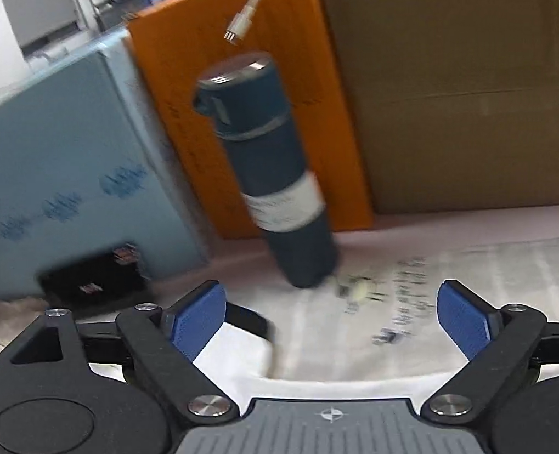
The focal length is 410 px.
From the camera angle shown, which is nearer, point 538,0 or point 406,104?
point 538,0

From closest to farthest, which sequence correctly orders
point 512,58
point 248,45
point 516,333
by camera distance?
point 516,333 → point 512,58 → point 248,45

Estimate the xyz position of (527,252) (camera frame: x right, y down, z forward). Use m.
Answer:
(0.226, 0.028, 0.329)

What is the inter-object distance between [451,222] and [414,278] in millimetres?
88

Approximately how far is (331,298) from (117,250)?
9.63 inches

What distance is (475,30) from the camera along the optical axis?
0.917 feet

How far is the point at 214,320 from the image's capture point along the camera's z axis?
122 millimetres

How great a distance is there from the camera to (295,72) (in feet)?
1.133

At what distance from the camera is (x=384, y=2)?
29.2 centimetres

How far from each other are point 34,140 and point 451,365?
43.0 cm

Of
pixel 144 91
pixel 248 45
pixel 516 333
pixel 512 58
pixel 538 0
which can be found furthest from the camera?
pixel 144 91

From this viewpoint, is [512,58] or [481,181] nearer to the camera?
[512,58]

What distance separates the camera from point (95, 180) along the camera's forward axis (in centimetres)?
39.8

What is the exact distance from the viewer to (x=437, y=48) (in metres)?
0.302

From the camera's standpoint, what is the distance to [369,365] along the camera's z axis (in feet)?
0.974

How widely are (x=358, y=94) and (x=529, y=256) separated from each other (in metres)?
0.220

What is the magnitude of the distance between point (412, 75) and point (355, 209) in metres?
0.156

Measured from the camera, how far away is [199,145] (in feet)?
1.408

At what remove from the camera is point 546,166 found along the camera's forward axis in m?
0.335

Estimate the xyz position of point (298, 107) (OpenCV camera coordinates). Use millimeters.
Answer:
(16, -110, 367)

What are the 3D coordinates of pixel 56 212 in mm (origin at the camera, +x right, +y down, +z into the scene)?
(-253, -11, 417)

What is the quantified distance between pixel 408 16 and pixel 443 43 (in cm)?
3.7

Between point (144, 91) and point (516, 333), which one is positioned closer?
point (516, 333)
